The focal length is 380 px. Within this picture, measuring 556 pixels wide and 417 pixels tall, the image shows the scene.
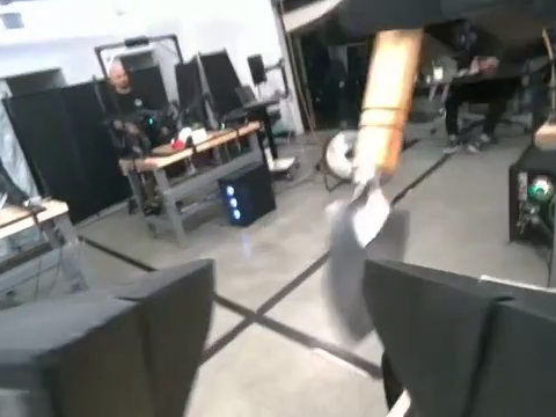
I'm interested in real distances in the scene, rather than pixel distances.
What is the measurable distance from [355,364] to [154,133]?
2.678m

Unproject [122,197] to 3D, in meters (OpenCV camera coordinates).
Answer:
(-2.134, -0.150, 5.010)

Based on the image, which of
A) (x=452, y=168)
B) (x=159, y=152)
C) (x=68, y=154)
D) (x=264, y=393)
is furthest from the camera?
(x=68, y=154)

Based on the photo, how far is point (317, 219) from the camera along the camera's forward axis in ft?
10.706

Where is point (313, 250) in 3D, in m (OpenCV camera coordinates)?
(0.253, 0.311, 2.775)

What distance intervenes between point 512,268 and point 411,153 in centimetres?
245.6

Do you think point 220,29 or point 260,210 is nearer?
point 260,210

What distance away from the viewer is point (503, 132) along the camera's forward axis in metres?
4.373

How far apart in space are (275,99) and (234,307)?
263.2 cm

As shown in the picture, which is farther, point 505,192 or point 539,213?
point 505,192

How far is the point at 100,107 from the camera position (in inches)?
182.18

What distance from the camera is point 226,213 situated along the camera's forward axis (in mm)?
3885

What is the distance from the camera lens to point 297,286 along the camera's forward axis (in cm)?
238.1

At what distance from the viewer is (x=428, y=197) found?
10.558ft

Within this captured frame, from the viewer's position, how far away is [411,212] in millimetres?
3005

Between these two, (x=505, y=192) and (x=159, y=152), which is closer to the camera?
(x=505, y=192)

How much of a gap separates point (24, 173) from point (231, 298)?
9.944 ft

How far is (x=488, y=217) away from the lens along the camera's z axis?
8.855 ft

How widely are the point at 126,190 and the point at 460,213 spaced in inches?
161.37

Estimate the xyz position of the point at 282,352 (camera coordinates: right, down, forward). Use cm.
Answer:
(1.7, 72.1, 187.0)

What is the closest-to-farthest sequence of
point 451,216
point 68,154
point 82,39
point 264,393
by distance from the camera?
point 264,393 < point 451,216 < point 68,154 < point 82,39

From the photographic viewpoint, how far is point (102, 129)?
4.680 metres

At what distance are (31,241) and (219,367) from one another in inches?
127.44
